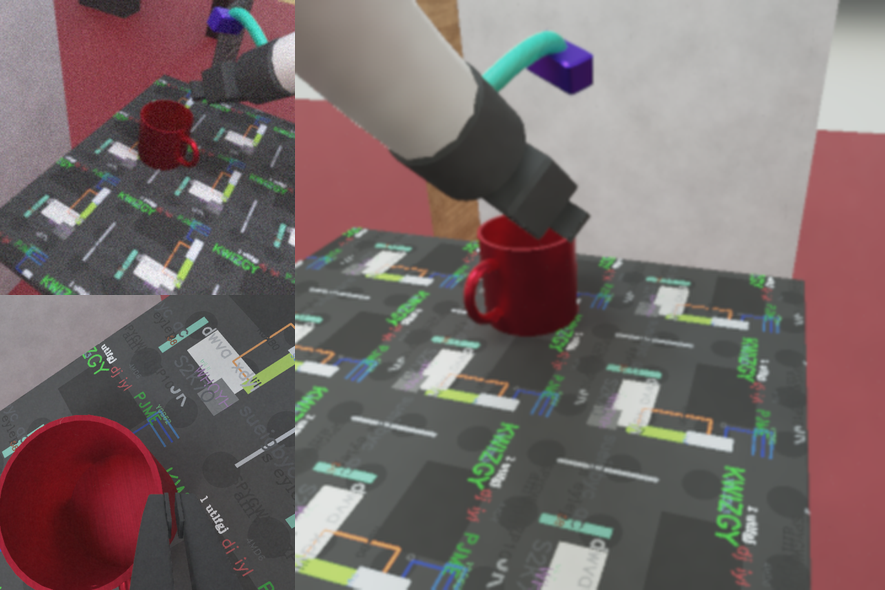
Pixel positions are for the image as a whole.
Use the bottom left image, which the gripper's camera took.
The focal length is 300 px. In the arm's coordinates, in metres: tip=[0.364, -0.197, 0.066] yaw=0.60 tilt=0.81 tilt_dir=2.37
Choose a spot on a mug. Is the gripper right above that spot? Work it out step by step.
Mug: at (77, 506)
Going straight down, the gripper lands at: (189, 510)
Offset right in the picture ≈ -0.081 m
Offset up in the picture ≈ 0.005 m
Picture right, in the arm's axes = (cos(yaw), sin(yaw)) = (cos(0.60), sin(0.60)) = (0.825, 0.565)
Picture up, in the arm's axes = (-sin(yaw), cos(yaw)) = (-0.565, 0.825)
Move = offset right * picture right + offset up * picture up = -0.081 * (0.825, 0.565) + 0.005 * (-0.565, 0.825) = (-0.070, -0.042) m
New position = tip + move = (0.364, -0.197) + (-0.070, -0.042) = (0.294, -0.239) m
Distance to move = sqrt((-0.070)^2 + (-0.042)^2) = 0.082 m
Lined up (within 0.02 m)? 0.082 >= 0.02, so no
